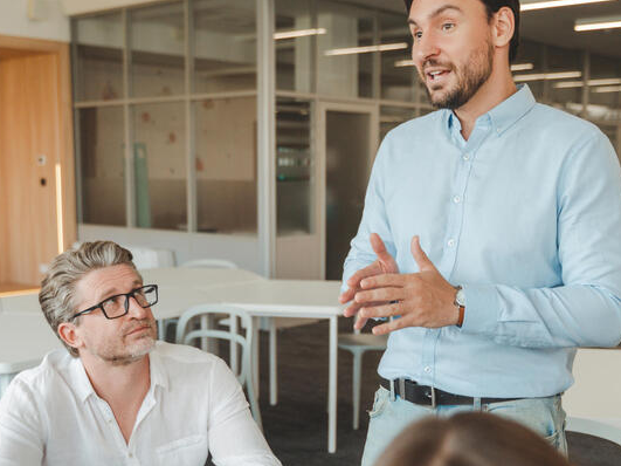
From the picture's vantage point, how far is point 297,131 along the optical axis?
8033 millimetres

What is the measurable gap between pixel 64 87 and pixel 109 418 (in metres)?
8.13

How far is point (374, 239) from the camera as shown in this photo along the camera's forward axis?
64.1 inches

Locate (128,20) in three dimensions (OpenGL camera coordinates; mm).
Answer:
(-1826, 2123, -9005)

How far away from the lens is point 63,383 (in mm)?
1912

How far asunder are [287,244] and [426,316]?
6578 millimetres

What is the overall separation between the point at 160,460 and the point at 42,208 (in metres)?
8.28

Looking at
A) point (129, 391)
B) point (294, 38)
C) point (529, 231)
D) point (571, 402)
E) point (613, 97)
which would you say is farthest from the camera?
point (613, 97)

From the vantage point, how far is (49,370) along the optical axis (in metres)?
1.92

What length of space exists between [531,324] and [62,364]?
1.06m

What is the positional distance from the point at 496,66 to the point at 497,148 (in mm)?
167

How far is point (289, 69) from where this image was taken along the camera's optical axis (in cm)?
793

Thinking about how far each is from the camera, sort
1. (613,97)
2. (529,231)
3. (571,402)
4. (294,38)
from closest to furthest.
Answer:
1. (529,231)
2. (571,402)
3. (294,38)
4. (613,97)

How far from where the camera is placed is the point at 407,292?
4.70 ft

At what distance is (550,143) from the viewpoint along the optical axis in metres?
1.66

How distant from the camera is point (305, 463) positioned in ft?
14.1

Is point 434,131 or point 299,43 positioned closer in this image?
point 434,131

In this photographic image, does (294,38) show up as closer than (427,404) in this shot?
No

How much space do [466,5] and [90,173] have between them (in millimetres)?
8375

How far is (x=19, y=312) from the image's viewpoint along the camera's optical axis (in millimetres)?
4511

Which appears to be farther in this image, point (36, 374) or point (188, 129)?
point (188, 129)

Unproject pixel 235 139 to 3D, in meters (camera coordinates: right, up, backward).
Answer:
(-0.69, 0.85, -8.14)

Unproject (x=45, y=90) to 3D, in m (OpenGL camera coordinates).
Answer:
(-2.84, 1.51, -9.60)
